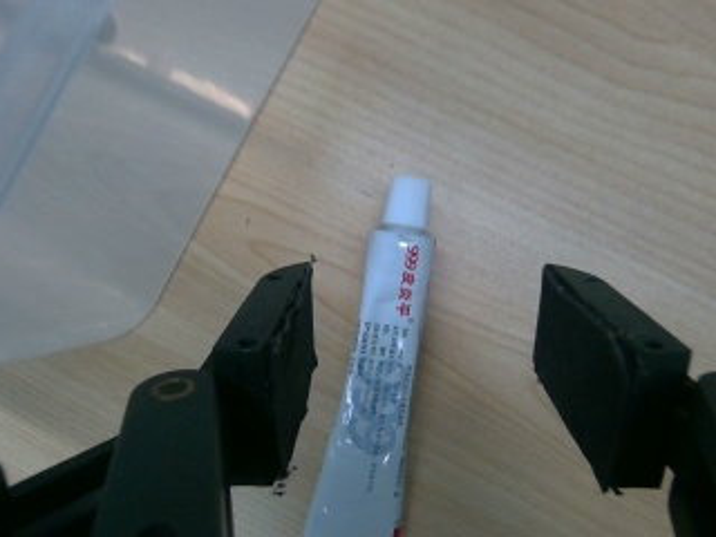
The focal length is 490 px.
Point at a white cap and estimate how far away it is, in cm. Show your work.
Location: (410, 195)
Opposite edges: (405, 224), (411, 177)
Span in the image = √((411 - 405)² + (224 - 177)²) = 47 px
Actual span ≈ 1.5 cm
Depth = focal length × actual span / span in the image = 490 × 1.5 / 47 = 15.6 cm
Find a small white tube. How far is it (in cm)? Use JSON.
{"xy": [359, 488], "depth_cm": 15.3}
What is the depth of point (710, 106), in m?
0.169
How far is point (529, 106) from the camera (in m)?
0.171
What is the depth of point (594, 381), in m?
0.080
